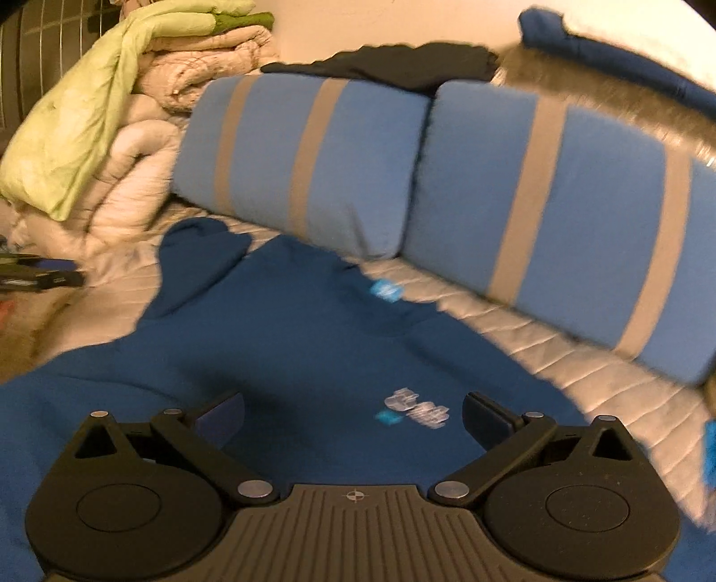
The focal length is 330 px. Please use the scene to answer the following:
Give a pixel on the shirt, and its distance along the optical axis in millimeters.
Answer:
(278, 340), 393 millimeters

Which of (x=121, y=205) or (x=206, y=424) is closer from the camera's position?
(x=206, y=424)

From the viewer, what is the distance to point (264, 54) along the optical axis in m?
0.770

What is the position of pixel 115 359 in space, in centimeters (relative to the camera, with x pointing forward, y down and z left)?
(35.0, 6.2, 31.1)

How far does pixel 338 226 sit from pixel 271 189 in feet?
0.513

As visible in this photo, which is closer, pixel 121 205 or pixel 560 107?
pixel 560 107

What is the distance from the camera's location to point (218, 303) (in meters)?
0.443

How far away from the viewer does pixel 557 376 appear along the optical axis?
1.181 feet

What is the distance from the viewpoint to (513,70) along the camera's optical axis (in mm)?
412

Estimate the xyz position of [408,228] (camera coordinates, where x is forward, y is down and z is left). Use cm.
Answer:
(52.1, -13.4, -8.5)

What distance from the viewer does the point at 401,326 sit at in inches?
16.87

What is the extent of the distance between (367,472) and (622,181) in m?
0.458

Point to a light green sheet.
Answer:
(80, 117)

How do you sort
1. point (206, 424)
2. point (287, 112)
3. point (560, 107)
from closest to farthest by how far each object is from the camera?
point (206, 424), point (560, 107), point (287, 112)

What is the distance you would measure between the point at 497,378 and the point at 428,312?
0.437 feet

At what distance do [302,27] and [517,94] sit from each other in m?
0.755

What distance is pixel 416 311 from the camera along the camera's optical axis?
1.466ft

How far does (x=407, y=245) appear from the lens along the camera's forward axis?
0.534m

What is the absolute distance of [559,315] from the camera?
41.1 cm

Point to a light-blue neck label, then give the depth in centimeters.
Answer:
(384, 288), 47.1 centimeters
